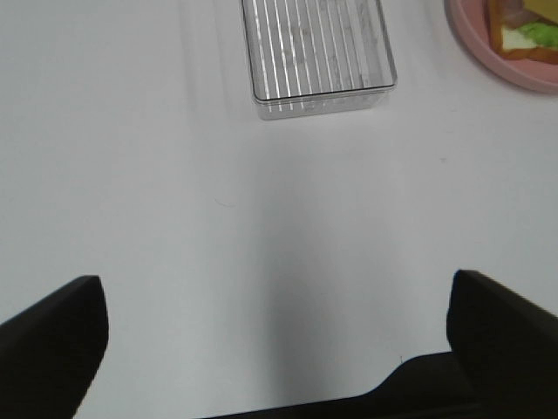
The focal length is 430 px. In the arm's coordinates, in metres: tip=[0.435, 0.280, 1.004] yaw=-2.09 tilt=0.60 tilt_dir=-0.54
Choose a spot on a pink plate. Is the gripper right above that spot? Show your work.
Pink plate: pixel (532, 74)
Going straight down, the gripper lands at: (263, 298)
Gap right in the picture: about 0.268 m
Gap up in the picture: about 0.226 m
Picture right, in the arm's axes = (cos(yaw), sin(yaw)) = (cos(-2.09), sin(-2.09)) = (-0.496, -0.868)
Picture up, in the arm's axes = (-sin(yaw), cos(yaw)) = (0.868, -0.496)
Move = gap right * picture right + gap up * picture up = 0.268 * (-0.496, -0.868) + 0.226 * (0.868, -0.496) = (0.063, -0.345) m
New position = tip + move = (0.435, 0.280) + (0.063, -0.345) = (0.498, -0.065) m
Length of the move = sqrt(0.063^2 + (-0.345)^2) = 0.351 m
Lined up (within 0.02 m)? 0.351 >= 0.02, so no
